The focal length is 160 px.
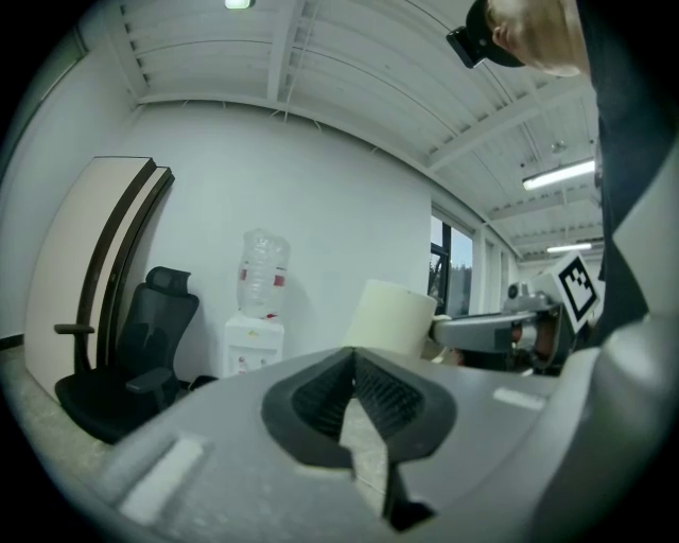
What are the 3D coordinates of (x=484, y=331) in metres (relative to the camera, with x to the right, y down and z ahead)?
(0.126, 0.055, 0.112)

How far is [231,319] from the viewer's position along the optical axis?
687mm

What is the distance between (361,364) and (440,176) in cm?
259.3

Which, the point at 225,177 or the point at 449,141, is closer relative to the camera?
the point at 225,177

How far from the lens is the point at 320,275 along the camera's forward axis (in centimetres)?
129.8

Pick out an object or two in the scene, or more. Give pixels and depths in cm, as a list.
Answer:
- mug (390, 319): 14.5 cm

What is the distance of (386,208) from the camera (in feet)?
5.339

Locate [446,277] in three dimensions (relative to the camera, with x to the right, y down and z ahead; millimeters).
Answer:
(1697, 121, 2407)

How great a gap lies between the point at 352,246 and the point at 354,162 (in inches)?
36.60

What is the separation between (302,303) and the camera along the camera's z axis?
1.222 meters

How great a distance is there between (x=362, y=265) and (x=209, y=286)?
4.120ft

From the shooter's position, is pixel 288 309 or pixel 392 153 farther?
pixel 392 153

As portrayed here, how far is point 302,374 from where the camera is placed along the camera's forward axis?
0.071 meters

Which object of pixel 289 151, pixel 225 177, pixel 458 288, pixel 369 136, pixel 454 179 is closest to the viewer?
pixel 225 177

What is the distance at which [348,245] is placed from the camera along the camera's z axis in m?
1.416

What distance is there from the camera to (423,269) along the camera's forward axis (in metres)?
1.807

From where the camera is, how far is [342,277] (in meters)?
1.372

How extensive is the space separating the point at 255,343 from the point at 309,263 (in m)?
0.736
